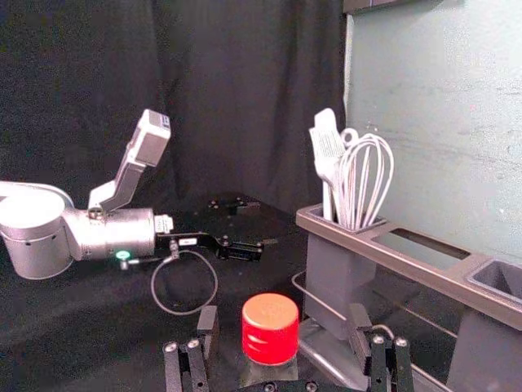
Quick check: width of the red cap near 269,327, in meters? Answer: 0.029 meters
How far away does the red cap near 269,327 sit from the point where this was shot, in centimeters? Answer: 15.1 centimeters
